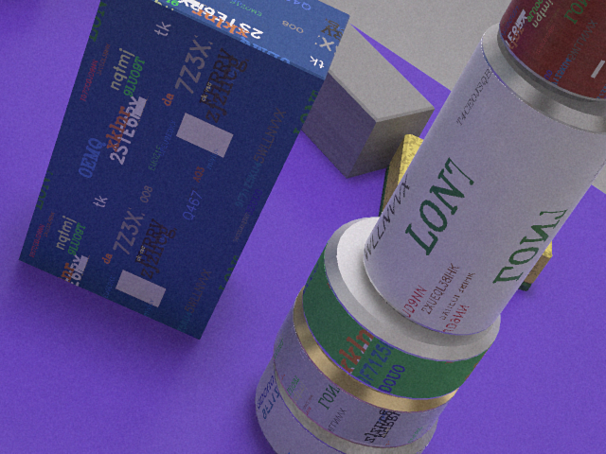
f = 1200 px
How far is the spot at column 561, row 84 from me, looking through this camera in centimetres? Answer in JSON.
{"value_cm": 42.4}

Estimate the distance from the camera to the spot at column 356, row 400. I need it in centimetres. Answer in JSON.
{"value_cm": 51.6}

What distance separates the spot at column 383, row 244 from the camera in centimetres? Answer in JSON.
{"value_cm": 49.7}

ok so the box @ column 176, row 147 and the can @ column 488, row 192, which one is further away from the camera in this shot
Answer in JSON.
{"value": "box"}

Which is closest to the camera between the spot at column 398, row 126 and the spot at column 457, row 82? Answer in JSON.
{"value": "spot at column 457, row 82"}

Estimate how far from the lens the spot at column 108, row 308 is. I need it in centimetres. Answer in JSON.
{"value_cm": 59.0}

